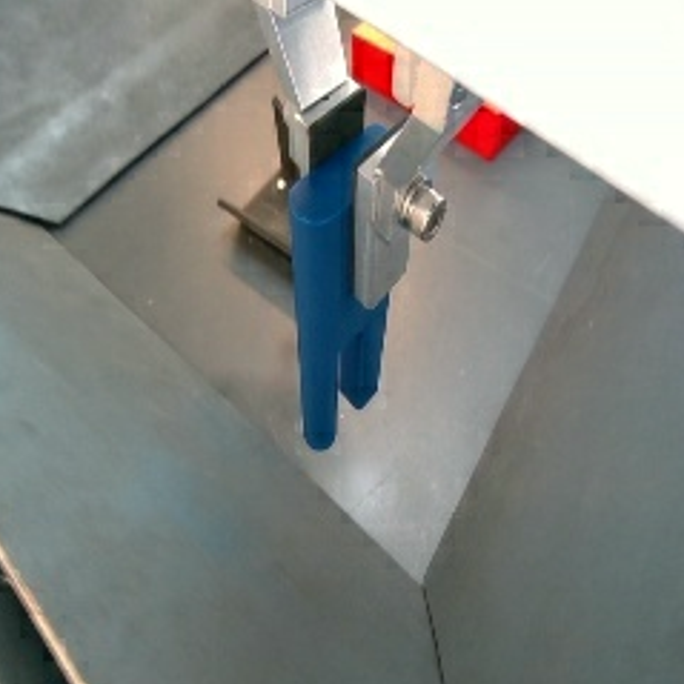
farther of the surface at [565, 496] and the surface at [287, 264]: surface at [287, 264]
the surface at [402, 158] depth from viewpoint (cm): 10.5
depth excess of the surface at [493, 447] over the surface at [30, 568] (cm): 15.8
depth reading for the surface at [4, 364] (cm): 29.3
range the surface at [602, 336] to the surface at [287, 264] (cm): 29.7
